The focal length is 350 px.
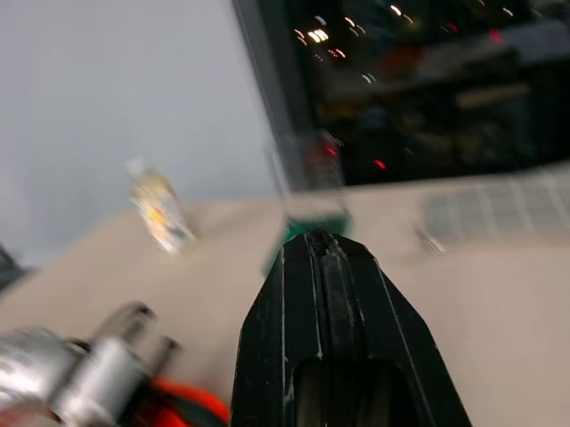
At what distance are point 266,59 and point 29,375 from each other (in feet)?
2.433

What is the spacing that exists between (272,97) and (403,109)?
13.94 inches

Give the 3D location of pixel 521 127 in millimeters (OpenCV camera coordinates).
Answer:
(611, -215, 871)

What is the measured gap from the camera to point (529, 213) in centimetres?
43.5

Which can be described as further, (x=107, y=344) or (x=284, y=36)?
(x=284, y=36)

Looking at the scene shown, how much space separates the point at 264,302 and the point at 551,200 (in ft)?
1.657

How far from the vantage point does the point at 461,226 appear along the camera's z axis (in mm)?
461

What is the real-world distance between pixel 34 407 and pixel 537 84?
108.6 centimetres

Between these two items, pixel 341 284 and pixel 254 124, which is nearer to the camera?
pixel 341 284

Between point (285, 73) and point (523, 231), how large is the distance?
0.631 meters

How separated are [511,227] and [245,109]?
58.8 cm

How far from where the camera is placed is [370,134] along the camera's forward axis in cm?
95.2

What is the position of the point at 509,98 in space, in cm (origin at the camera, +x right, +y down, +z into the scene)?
(57.1, -28.4, 85.3)

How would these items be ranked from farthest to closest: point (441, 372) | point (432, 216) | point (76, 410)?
1. point (432, 216)
2. point (76, 410)
3. point (441, 372)

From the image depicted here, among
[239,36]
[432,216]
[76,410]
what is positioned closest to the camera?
[76,410]

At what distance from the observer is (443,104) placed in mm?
887

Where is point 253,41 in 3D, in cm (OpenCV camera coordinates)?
(-5.6, -38.1, 77.4)

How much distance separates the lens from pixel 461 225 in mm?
462

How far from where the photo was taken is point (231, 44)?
75.9cm

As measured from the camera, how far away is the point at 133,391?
272 millimetres

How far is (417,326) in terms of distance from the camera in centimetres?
6.5

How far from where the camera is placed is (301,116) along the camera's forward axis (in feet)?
2.939

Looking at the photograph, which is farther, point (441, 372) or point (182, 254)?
point (182, 254)
